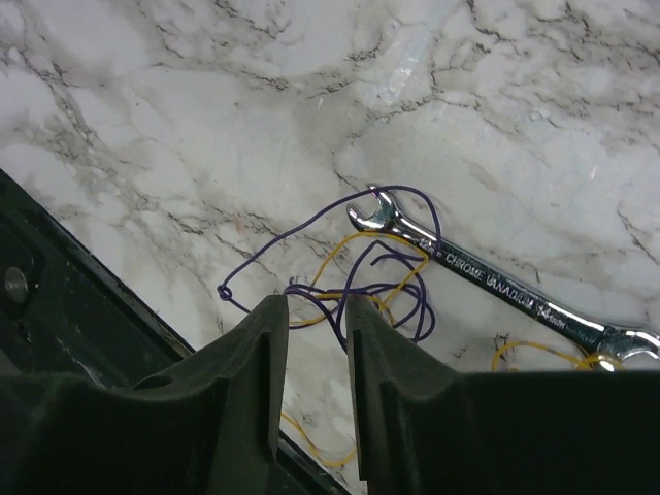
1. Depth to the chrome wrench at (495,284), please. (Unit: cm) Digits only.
17.8
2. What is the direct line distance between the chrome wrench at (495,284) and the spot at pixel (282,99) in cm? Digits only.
14.3
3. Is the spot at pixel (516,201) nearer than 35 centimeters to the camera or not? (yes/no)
Yes.
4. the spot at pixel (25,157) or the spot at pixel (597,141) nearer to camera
spot at pixel (597,141)
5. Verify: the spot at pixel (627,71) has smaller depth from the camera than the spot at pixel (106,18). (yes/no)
Yes.
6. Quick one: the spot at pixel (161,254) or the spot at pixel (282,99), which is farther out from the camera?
spot at pixel (161,254)
